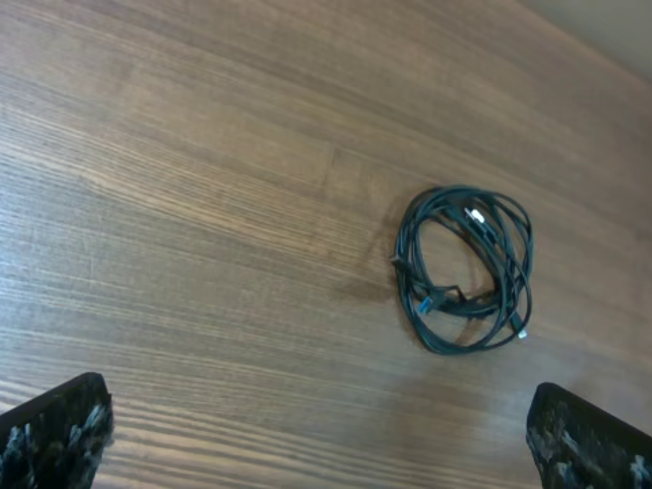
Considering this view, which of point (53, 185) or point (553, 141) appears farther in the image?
point (553, 141)

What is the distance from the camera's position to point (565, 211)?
46.1cm

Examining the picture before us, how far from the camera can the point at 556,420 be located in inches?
3.37

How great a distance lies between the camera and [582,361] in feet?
1.374

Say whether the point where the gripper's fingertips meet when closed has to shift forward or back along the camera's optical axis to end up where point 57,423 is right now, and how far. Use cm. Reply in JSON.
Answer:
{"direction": "back", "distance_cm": 1.9}

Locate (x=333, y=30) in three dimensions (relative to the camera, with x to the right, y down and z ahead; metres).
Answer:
(0.007, -0.193, 0.396)

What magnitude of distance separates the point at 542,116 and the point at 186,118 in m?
0.380

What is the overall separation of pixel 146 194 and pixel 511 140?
0.358 m

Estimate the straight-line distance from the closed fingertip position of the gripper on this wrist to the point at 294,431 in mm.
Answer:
224

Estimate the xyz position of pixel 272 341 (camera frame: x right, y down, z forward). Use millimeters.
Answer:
(-38, 68, 307)

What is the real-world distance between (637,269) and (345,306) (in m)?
0.364

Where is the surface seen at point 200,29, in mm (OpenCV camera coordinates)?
(-98, -169, 343)

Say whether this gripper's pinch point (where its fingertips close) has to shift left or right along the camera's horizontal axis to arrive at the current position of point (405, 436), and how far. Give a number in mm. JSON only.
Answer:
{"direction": "right", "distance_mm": 61}

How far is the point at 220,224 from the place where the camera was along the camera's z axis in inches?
12.31

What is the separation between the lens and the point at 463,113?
17.17 inches

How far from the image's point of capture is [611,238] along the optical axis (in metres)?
0.480

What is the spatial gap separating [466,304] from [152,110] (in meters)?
0.287

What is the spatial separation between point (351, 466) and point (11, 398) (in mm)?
216

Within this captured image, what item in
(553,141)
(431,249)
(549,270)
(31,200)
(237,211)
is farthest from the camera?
(553,141)

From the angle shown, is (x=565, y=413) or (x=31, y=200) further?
(x=31, y=200)

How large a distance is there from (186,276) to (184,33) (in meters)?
0.190

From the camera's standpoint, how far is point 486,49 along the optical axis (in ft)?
1.553

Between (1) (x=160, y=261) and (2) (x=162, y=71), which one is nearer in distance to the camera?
(1) (x=160, y=261)

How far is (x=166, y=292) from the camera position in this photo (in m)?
0.288

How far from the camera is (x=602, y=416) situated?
75 mm

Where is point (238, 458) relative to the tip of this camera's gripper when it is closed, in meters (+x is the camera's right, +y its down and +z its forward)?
(-0.055, 0.103, 0.186)

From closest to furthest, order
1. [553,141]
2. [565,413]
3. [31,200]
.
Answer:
[565,413], [31,200], [553,141]
